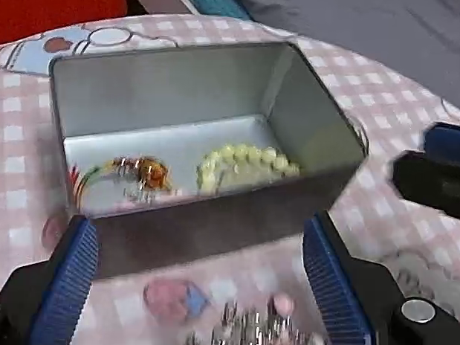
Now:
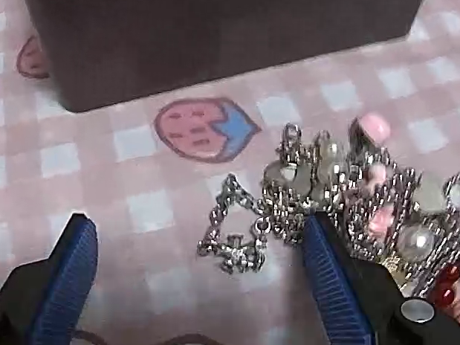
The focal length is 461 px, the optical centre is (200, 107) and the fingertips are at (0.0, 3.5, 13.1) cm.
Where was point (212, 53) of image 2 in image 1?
[181, 248]
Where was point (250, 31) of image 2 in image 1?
[208, 235]
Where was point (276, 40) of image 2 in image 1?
[225, 244]
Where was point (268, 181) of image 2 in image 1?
[215, 337]
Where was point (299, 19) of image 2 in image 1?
[242, 234]
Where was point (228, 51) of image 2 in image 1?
[192, 247]
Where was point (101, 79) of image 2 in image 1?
[106, 259]
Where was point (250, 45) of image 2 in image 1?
[208, 243]
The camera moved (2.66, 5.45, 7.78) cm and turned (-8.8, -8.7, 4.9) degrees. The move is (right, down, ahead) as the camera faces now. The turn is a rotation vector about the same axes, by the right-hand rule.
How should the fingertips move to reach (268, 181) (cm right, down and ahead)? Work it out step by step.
Match in image 1: (215, 337)
Lens distortion: too large to triangulate
Depth by eye ~ 13.5 cm
Right of the camera = (x - centre x) * depth / focal length = (268 - 200) * 13.5 / 461 = 2.0 cm
Down from the camera = (y - centre y) * depth / focal length = (181 - 107) * 13.5 / 461 = 2.2 cm
Offset = (right, down, depth) - fingertips = (2.0, 2.2, 13.5) - (0.0, 3.5, 13.1) = (2.0, -1.3, 0.4) cm
Between the fingers? maybe
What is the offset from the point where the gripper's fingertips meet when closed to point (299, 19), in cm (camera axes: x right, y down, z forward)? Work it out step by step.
Match in image 1: (242, 234)
Lens distortion: small
Without the rotation = (242, 234) rotated by (8.8, 8.7, -4.9) degrees = (320, 156)
Shift in y = 156 - 19 = 137 px
Pixels from centre = 156 - 107 = 49 px
Depth = (focal length * move down - pixels from centre * move ahead) / shift = (461 * 5.45 - 49 * 7.78) / 137 = (2512.45 - 381.22) / 137 = 2131.23 / 137 = 15.6 cm
Right of the camera = (x - centre x) * depth / focal length = (299 - 200) * 15.6 / 461 = 3.4 cm
Down from the camera = (y - centre y) * depth / focal length = (19 - 107) * 15.6 / 461 = -3.0 cm
Offset = (right, down, depth) - fingertips = (3.4, -3.0, 15.6) - (0.0, 3.5, 13.1) = (3.4, -6.5, 2.5) cm
Between the fingers? no
